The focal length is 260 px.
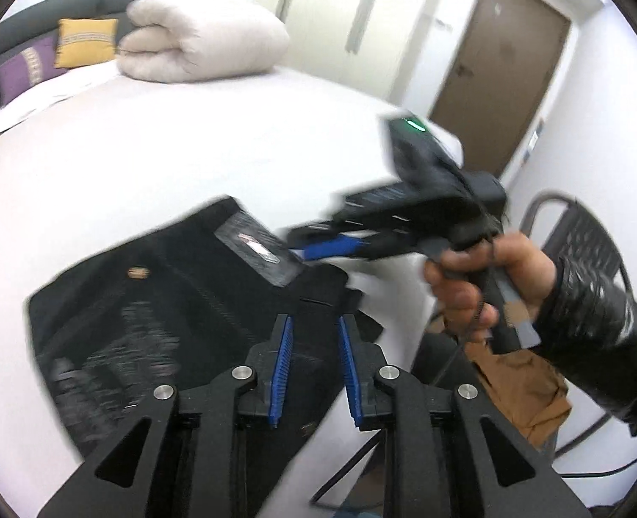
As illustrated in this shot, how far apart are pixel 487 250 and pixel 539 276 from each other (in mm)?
54

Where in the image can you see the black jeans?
[161,321]

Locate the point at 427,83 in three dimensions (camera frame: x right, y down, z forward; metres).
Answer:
(0.994, -1.589, 1.851)

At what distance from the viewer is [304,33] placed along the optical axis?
1629 mm

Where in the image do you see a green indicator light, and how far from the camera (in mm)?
(413,124), 211 mm

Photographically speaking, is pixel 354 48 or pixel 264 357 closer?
pixel 264 357

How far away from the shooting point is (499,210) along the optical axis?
0.182 m

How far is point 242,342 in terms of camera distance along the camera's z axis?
0.178m

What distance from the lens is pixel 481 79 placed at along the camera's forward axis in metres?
1.635

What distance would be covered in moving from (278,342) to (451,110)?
2637 mm

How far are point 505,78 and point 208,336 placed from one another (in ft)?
9.298

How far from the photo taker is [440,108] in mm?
1969

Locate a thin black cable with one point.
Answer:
[450,360]

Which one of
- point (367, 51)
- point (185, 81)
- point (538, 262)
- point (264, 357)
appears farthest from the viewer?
point (367, 51)

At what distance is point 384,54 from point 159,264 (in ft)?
7.467

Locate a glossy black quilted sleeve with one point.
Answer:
[594,318]

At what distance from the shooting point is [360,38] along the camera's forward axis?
155.6 centimetres

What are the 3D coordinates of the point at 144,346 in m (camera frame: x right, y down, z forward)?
(-0.121, 0.061, 0.147)

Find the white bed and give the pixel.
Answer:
[152, 161]

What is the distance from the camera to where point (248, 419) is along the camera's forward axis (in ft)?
0.210

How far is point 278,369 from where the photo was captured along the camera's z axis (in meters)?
0.084

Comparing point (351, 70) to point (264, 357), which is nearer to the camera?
point (264, 357)
